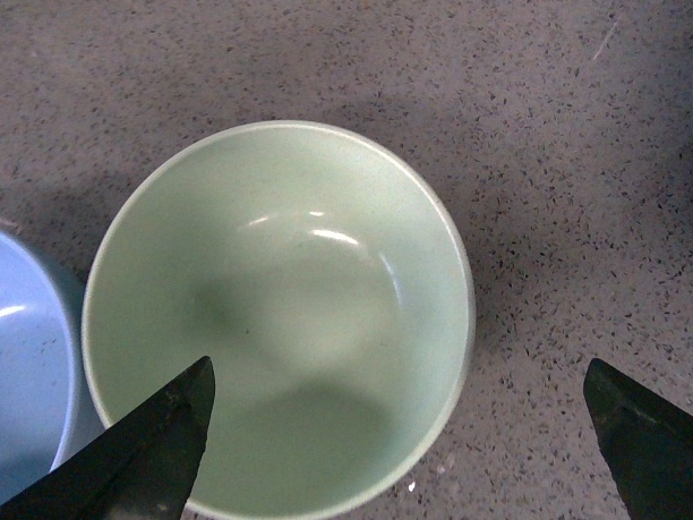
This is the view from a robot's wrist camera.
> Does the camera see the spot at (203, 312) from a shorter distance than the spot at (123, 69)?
Yes.
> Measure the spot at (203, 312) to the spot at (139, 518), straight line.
roughly 13.1 cm
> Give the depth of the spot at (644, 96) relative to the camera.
19.4 cm or so.
